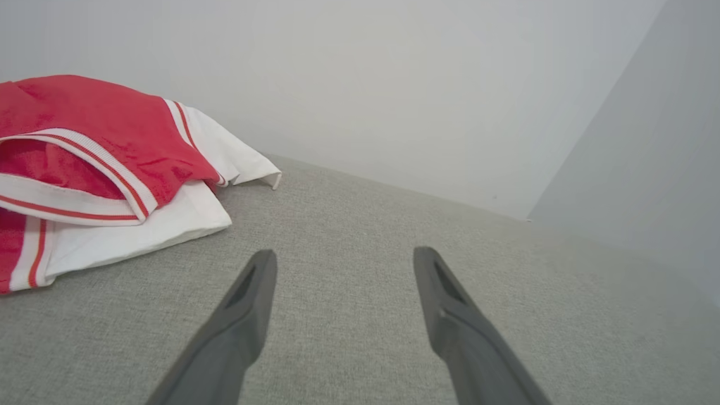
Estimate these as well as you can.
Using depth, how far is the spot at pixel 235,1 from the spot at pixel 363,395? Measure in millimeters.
548 mm.

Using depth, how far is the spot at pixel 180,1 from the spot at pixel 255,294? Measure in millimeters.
574 mm.

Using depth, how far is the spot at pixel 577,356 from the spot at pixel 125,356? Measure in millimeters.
331 mm.

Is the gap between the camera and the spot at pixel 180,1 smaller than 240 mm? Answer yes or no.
No.

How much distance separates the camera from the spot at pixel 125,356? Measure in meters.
0.183 m.

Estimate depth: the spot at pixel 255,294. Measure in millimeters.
82 mm.

